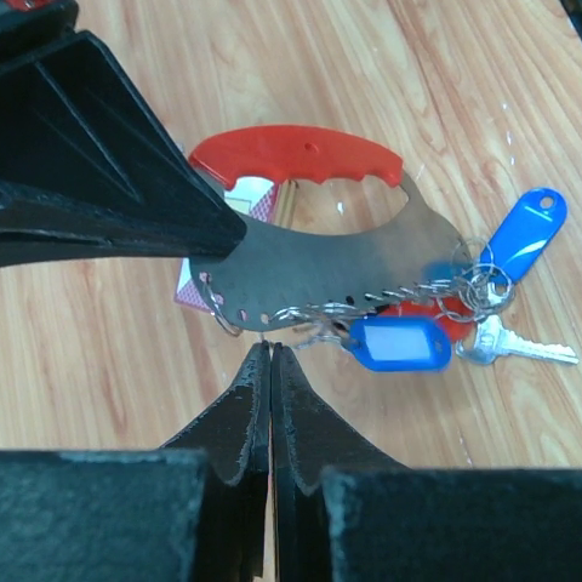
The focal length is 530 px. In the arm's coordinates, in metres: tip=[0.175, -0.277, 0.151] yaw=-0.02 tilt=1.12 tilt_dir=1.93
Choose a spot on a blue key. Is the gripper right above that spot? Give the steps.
Blue key: pixel (398, 344)
Going straight down, the gripper lands at: (442, 356)
Gap right in the picture ≈ 0.021 m, after correcting for the viewing angle (in raw pixels, the point is left of the landing spot)
Gap up in the picture ≈ 0.004 m
Picture right, in the arm's axes = (cos(yaw), sin(yaw)) = (cos(-0.02), sin(-0.02)) = (1.000, -0.020)
Picture up, in the arm's axes = (-sin(yaw), cos(yaw)) = (0.020, 1.000)
Move = gap right × picture right + gap up × picture up = 0.021 × (1.000, -0.020) + 0.004 × (0.020, 1.000) = (0.021, 0.004) m
Target = tip + move = (0.175, -0.277) + (0.021, 0.004) = (0.196, -0.273) m
Length of the move = √(0.021² + 0.004²) = 0.021 m
Lined up (within 0.02 m)? 0.021 ≥ 0.02, so no
